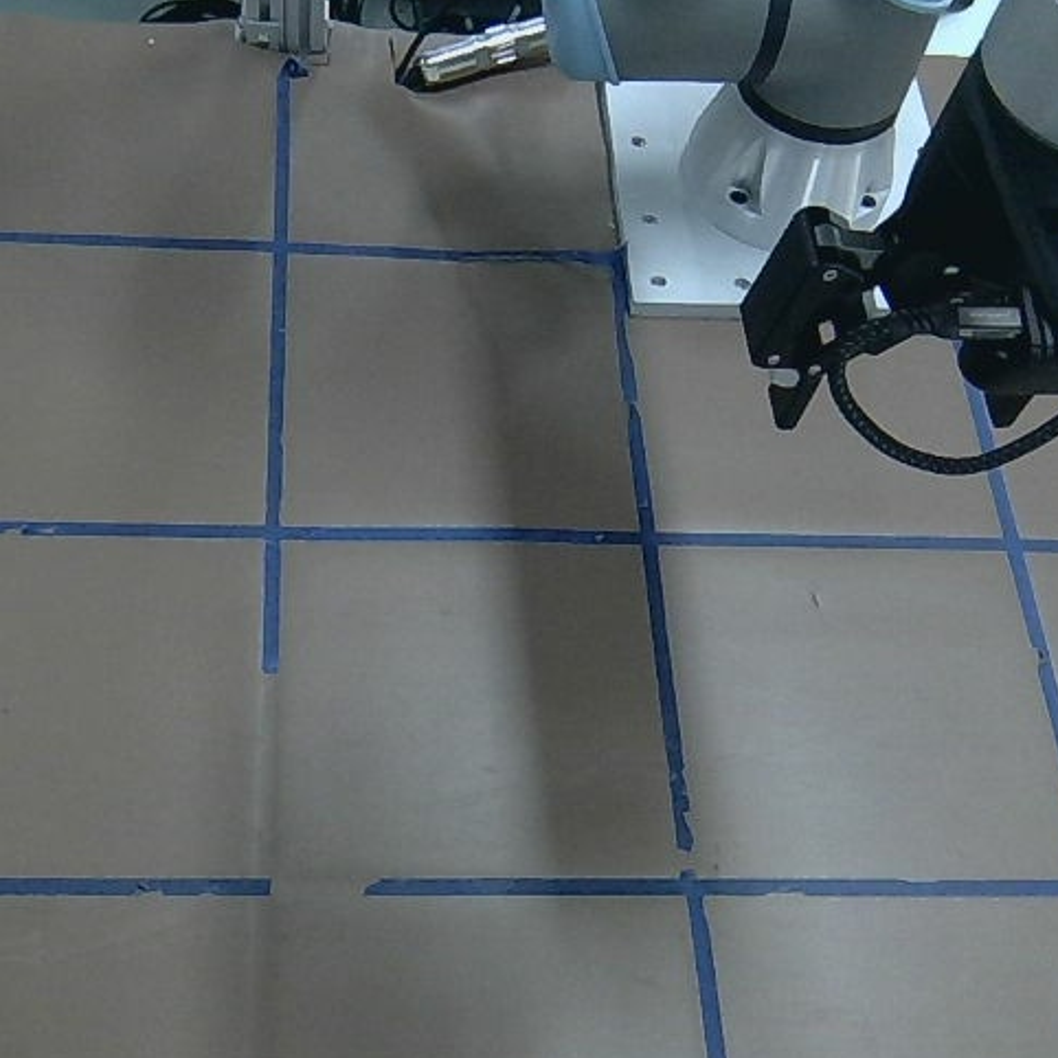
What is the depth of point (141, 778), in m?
0.884
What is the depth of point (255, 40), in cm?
117.4
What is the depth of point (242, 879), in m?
0.857
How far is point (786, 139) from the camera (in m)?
1.039
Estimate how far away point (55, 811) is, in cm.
87.0
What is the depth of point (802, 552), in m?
0.983
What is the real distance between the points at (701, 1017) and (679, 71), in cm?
58.6
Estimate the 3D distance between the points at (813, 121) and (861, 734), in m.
0.414
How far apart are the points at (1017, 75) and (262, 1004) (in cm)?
57.4
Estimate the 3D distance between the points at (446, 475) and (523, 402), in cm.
8.1
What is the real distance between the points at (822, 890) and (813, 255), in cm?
44.4
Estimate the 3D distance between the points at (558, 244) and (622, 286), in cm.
5.8
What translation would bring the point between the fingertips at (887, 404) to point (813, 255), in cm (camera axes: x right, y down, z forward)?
-5.8, -3.5, -9.8
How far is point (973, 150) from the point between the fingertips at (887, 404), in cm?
15.9
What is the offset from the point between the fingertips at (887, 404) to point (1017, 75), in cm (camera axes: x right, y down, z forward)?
-1.7, -7.0, -17.2
